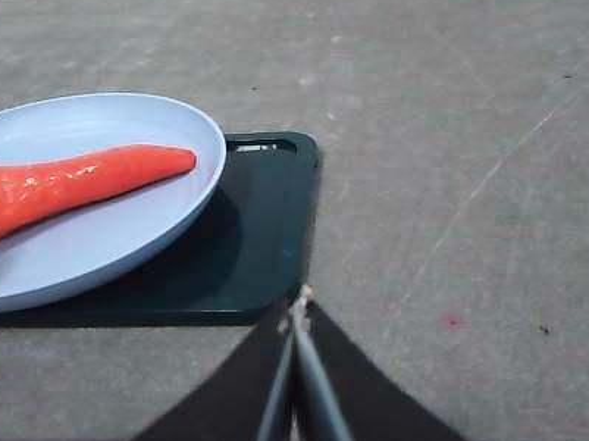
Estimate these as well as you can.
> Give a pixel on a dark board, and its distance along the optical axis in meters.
(254, 235), 0.340 m
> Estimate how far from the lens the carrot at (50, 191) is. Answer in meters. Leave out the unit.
0.340
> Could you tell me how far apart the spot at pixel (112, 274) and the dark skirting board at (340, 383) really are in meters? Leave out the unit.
no dark skirting board visible
